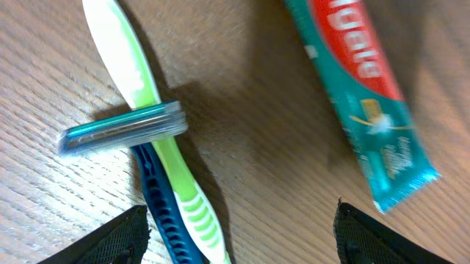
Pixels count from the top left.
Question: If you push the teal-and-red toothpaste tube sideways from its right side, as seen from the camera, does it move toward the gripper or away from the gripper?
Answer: Toward the gripper

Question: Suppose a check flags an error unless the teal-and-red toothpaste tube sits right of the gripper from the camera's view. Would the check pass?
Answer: Yes

